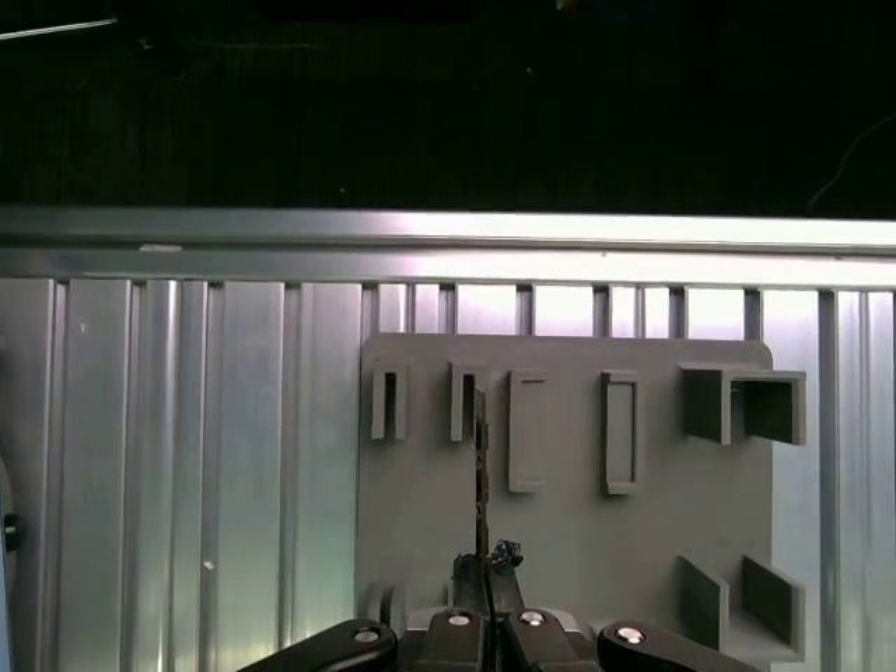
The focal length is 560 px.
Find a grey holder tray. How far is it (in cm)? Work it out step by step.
Position in the image: (630, 458)
Opposite edges: (358, 495), (770, 505)
Apparent size = sqrt((770 - 358)^2 + (505 - 495)^2) = 412 px
Actual size: about 20.7 cm
Distance from the camera = focal length * actual size / apparent size = 560 * 20.7 / 412 = 28.1 cm
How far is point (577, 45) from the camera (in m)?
1.104
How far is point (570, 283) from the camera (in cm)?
28.7
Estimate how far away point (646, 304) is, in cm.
28.6
